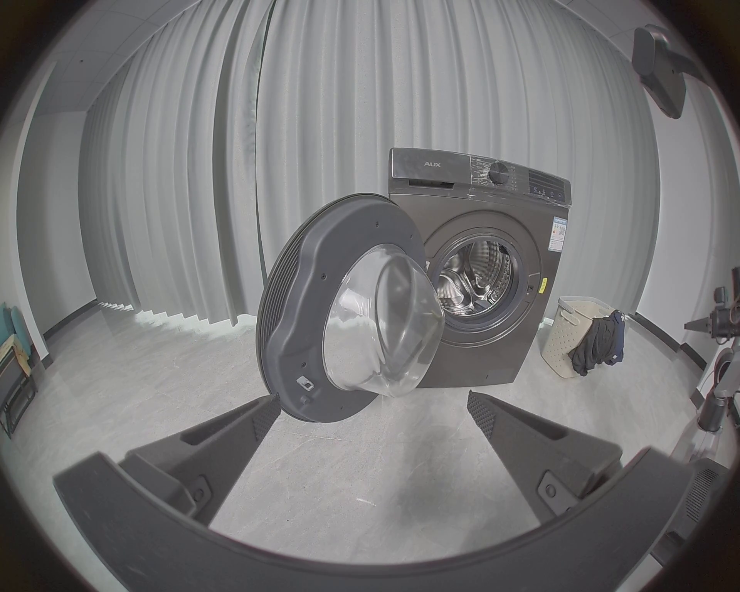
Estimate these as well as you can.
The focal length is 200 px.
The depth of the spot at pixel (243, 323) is 119.8 centimetres.
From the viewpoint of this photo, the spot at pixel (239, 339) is 104.8 centimetres away.
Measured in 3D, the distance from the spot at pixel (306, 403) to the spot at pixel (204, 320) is 144.0 centimetres.
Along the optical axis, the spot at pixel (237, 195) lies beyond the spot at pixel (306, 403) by 62.9 centimetres.
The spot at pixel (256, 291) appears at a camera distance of 113.8 centimetres.
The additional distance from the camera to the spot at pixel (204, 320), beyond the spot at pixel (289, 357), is 96.3 centimetres.
